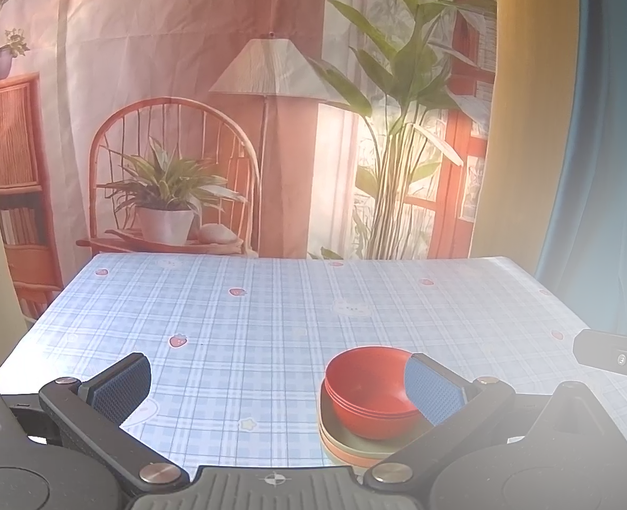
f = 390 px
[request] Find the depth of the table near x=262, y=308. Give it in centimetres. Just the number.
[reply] 59.1
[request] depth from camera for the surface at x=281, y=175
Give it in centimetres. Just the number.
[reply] 79.2
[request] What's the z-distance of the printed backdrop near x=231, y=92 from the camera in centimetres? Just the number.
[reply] 70.8
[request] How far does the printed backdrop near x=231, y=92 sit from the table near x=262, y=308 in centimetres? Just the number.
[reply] 41.9
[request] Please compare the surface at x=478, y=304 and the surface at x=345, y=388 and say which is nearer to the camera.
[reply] surface at x=345, y=388
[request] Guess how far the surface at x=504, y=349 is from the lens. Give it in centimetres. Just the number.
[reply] 52.4
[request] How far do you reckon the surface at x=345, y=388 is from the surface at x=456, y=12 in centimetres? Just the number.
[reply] 71.8
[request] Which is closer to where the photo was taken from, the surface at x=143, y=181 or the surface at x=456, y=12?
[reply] surface at x=456, y=12
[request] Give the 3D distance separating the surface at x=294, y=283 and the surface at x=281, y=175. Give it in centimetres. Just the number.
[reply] 24.2
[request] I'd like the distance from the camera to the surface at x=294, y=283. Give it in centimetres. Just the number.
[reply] 67.2
